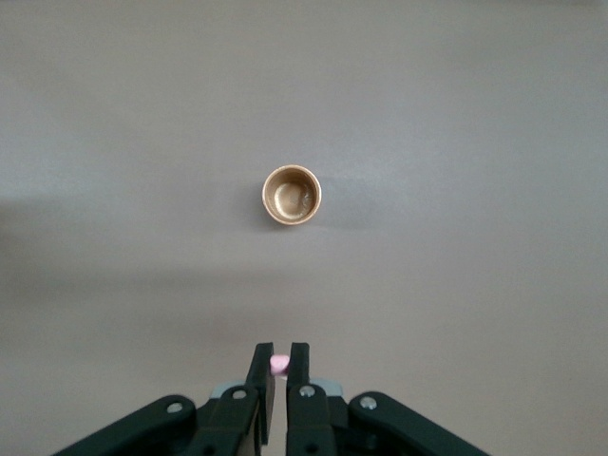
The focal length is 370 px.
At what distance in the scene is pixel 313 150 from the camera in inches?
24.28

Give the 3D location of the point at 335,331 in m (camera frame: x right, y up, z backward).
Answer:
(0.050, -0.174, -0.629)

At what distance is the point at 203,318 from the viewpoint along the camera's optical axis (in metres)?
0.625

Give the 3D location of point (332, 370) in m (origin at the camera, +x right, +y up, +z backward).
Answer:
(0.046, -0.242, -0.631)

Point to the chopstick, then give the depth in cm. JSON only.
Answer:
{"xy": [281, 362], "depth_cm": 14.8}

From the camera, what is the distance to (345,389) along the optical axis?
0.632m

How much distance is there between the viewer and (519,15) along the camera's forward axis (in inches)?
24.11

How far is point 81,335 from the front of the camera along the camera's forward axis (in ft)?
2.045

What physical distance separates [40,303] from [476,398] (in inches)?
30.29

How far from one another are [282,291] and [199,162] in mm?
257

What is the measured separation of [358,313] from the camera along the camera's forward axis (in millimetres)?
629

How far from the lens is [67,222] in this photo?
61.5 cm

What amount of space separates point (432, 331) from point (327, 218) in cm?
26.6

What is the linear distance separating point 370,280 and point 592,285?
1.270ft

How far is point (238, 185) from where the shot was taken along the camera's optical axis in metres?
0.617
